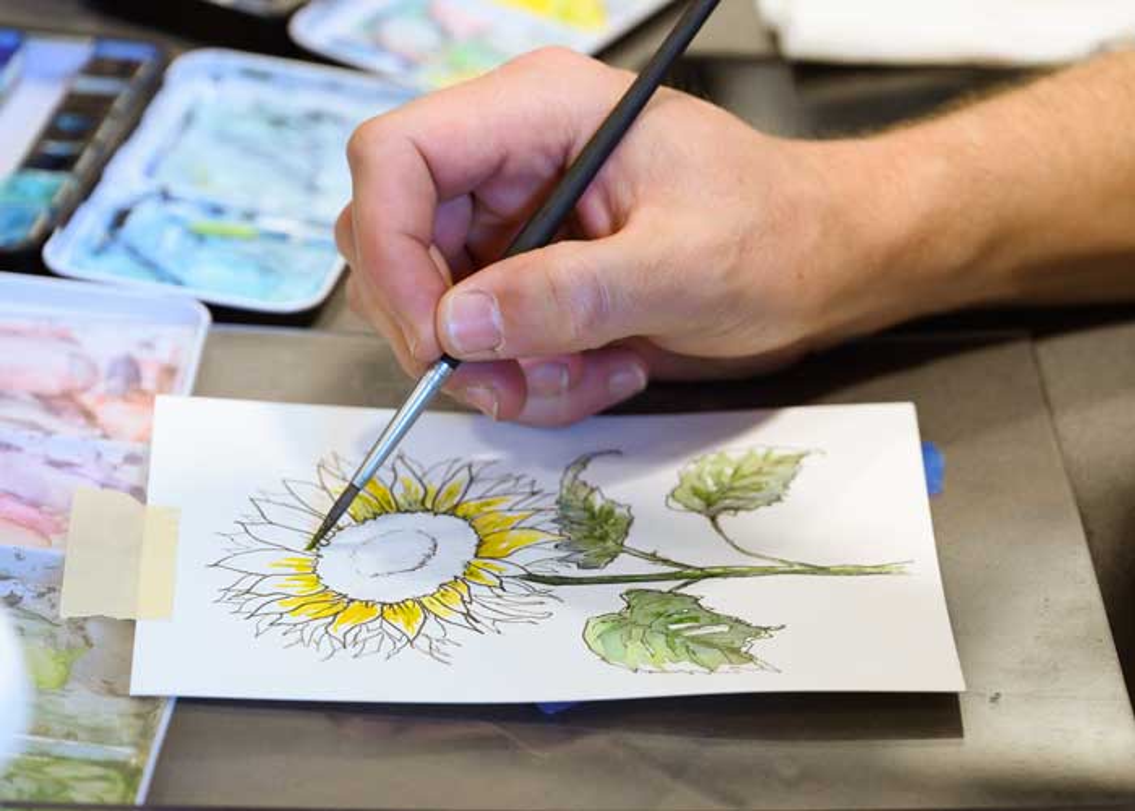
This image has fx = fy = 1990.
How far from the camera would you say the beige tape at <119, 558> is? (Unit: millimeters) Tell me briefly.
The distance between the lens and the beige tape at <119, 558> is 468 millimeters.

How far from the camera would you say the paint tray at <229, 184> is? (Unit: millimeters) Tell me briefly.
The distance between the lens and the paint tray at <229, 184> is 604 millimeters.

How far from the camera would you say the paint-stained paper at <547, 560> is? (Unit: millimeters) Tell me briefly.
The distance between the lens and the paint-stained paper at <547, 560> is 478 millimeters.

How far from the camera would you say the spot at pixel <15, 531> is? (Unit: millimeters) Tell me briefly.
The distance between the lens and the spot at pixel <15, 531> is 476 millimeters.

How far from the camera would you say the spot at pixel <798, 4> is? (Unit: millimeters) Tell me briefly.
The distance between the lens and the spot at pixel <798, 4> is 672 millimeters.

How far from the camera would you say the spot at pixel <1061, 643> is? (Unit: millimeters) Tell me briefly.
The distance between the lens and the spot at pixel <1061, 643> is 468 millimeters.

